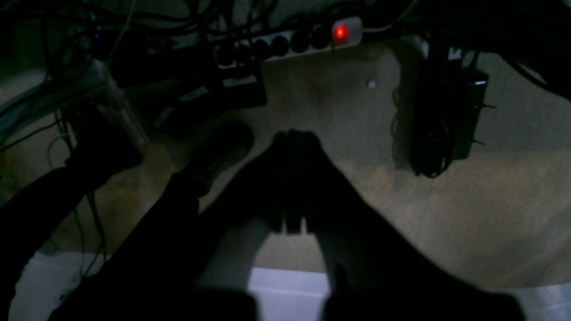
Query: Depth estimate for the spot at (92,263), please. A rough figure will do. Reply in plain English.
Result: Measured from the camera, the spot at (92,263) is 121 centimeters away.
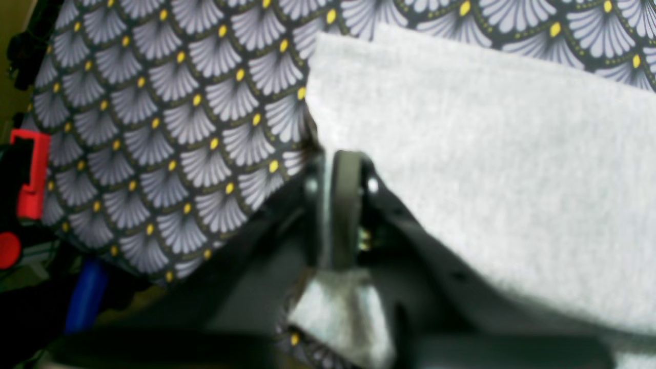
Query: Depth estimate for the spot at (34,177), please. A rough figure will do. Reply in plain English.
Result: Measured from the camera, the spot at (34,177) is 17 centimeters away.
